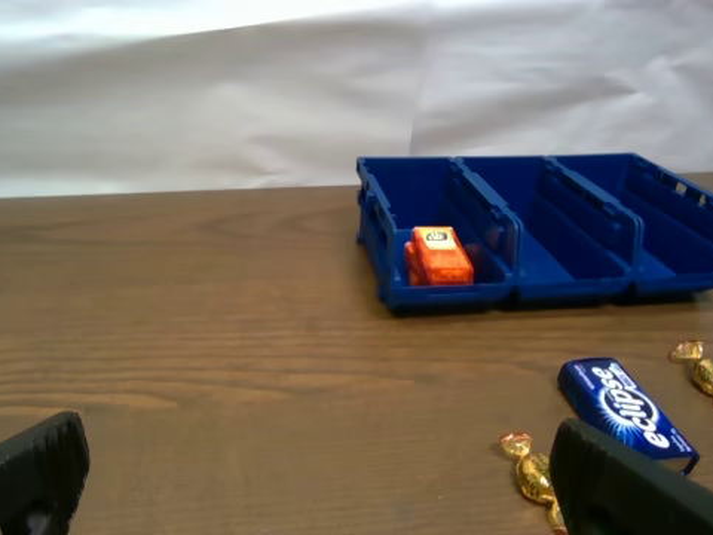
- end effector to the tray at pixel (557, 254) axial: 0.37 m.
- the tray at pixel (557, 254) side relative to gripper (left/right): Right.
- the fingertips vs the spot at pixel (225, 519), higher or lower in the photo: Higher.
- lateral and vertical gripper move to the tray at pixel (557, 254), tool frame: Right by 0.22 m / down by 0.12 m.
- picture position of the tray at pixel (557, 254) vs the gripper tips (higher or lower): Higher.
